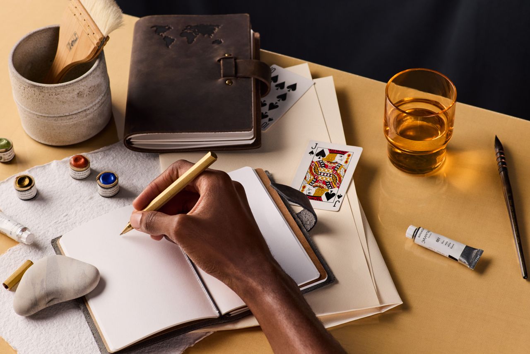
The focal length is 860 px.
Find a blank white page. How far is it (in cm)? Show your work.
Location: (273, 238)
Opposite edges: (243, 305), (255, 171)
Size in pixels = √((255 − 243)² + (305 − 171)²) = 135 px
True size ≈ 15.1 cm
Depth = focal length × true size ÷ size in pixels = 860 × 15.1 ÷ 135 = 96.2 cm
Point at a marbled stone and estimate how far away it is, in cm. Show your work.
Location: (54, 283)
Opposite edges: (13, 301), (96, 268)
Size in pixels = √((96 − 13)² + (301 − 268)²) = 89 px
True size ≈ 9.3 cm
Depth = focal length × true size ÷ size in pixels = 860 × 9.3 ÷ 89 = 89.9 cm
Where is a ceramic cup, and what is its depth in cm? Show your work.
Location: (59, 100)
Opposite edges: (17, 42), (92, 136)
Size in pixels = √((92 − 17)² + (136 − 42)²) = 120 px
True size ≈ 14.6 cm
Depth = focal length × true size ÷ size in pixels = 860 × 14.6 ÷ 120 = 104.6 cm
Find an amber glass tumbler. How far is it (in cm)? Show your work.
Location: (419, 119)
Opposite edges: (415, 173), (422, 68)
Size in pixels = √((422 − 415)² + (173 − 68)²) = 105 px
True size ≈ 12.9 cm
Depth = focal length × true size ÷ size in pixels = 860 × 12.9 ÷ 105 = 105.7 cm
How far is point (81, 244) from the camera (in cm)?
94.6
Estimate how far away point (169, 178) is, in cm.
95.9
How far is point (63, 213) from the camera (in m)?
1.000
